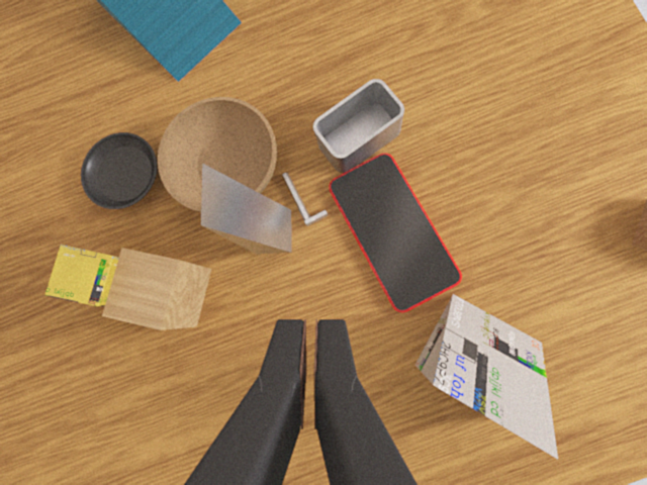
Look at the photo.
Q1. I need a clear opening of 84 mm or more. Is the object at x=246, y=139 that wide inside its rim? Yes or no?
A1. yes

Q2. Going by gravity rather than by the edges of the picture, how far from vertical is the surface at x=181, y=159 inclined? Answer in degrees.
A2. 52

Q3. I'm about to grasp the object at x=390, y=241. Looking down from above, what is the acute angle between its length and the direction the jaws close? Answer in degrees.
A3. 62

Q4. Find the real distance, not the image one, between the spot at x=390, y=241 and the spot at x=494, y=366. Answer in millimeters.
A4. 149

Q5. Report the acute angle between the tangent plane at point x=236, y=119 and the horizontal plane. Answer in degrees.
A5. 39

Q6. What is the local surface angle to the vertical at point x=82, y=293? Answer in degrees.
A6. 77

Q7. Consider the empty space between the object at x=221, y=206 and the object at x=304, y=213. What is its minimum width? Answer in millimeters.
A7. 8

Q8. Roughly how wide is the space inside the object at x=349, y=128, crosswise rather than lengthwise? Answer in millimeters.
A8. 44

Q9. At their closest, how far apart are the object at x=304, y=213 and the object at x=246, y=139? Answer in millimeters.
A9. 14

